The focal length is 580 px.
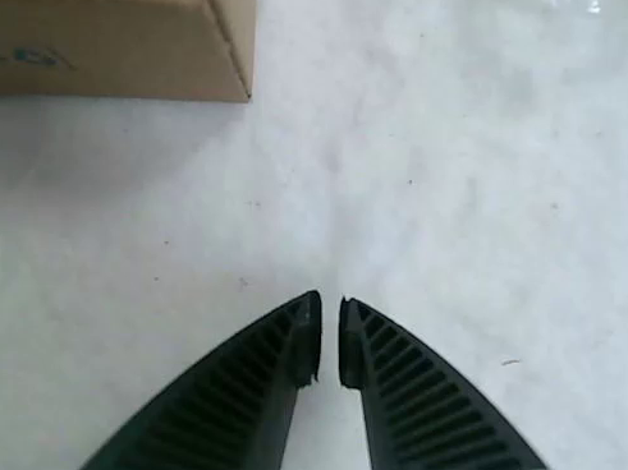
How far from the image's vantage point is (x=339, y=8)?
0.517 ft

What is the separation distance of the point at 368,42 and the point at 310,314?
0.078 m

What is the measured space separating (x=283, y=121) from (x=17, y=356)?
90mm

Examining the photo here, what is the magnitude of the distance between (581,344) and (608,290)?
1.6cm

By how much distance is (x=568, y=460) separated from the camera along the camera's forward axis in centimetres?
14.6

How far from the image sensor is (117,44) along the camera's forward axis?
0.377 feet

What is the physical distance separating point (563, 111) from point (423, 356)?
87mm

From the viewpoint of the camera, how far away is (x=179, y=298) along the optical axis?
15.0 cm

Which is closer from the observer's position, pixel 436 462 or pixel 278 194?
pixel 436 462

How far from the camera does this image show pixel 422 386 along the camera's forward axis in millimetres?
102

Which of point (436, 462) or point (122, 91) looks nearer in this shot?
point (436, 462)

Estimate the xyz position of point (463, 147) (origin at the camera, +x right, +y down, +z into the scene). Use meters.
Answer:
(0.041, -0.024, 0.154)

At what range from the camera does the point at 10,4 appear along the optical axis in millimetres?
99

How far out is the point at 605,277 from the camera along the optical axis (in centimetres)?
15.1

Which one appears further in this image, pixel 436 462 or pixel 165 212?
pixel 165 212

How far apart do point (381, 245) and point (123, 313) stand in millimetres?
68

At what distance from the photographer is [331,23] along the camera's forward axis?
15.7cm

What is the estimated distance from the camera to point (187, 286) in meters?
0.151

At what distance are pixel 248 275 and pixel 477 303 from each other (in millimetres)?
61

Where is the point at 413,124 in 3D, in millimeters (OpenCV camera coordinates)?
(27, -30, 155)

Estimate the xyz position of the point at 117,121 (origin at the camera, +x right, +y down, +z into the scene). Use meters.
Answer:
(-0.051, -0.029, 0.155)
